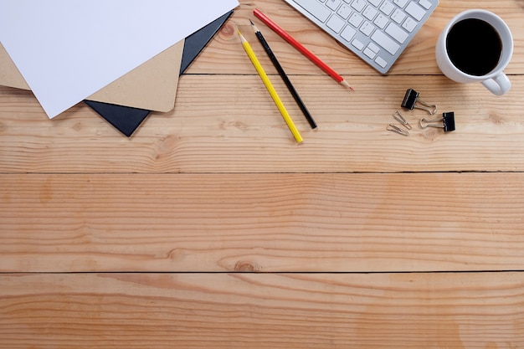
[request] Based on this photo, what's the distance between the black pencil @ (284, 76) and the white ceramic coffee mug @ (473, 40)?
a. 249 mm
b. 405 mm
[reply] a
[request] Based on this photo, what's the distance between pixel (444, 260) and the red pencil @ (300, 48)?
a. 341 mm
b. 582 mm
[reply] a
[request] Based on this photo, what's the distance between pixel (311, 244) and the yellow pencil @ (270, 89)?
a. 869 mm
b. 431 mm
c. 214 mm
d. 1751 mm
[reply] c
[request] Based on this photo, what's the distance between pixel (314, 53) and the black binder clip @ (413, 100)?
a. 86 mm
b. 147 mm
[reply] b
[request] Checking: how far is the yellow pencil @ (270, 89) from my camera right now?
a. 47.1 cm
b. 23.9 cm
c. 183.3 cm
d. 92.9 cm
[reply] d
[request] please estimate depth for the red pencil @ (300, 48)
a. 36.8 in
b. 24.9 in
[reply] a
